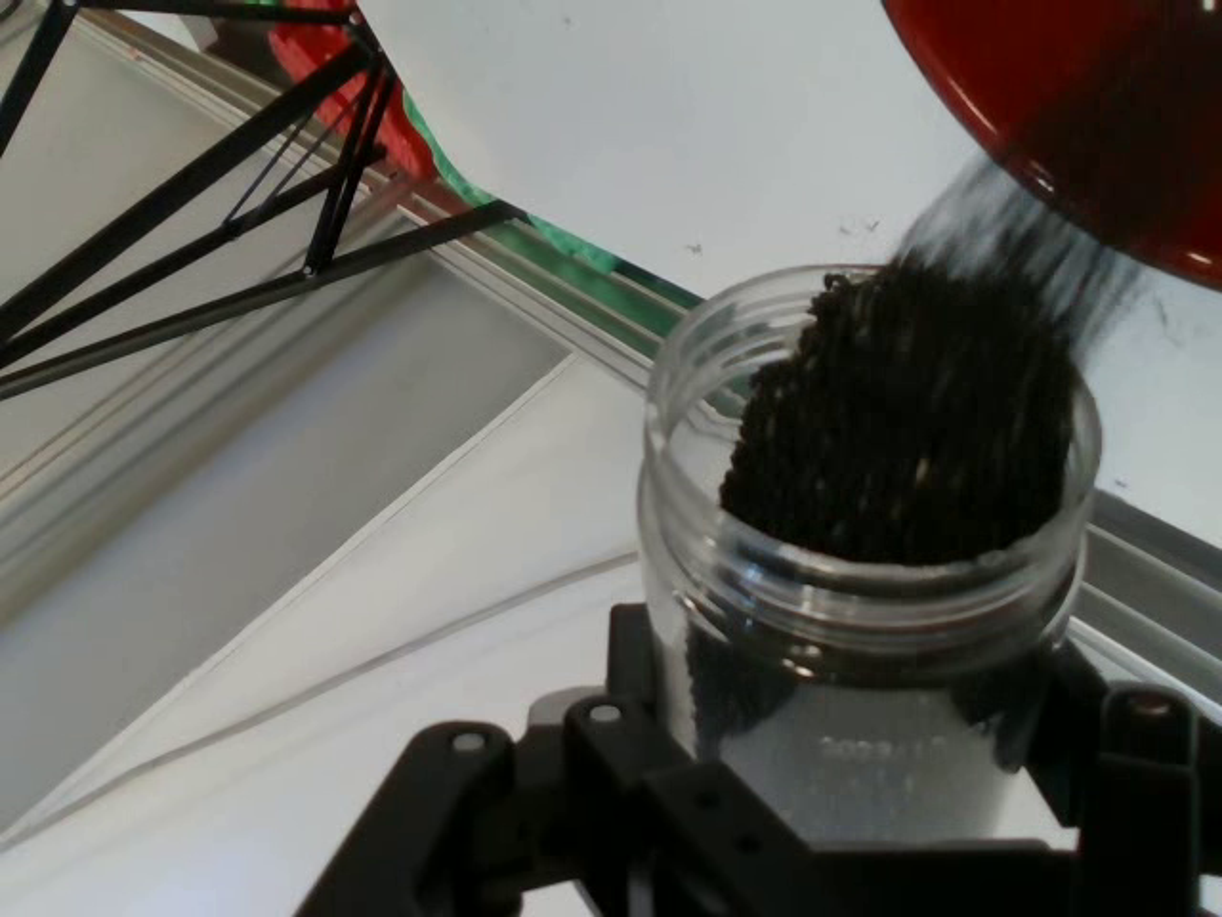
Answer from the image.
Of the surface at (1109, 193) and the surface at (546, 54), the surface at (1109, 193) is higher.
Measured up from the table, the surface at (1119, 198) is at 53 mm.
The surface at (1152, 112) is 34 mm above the table.
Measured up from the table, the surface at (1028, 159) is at 55 mm.
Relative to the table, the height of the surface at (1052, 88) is 43 mm.
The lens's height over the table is 215 mm.
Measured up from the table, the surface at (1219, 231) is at 52 mm.
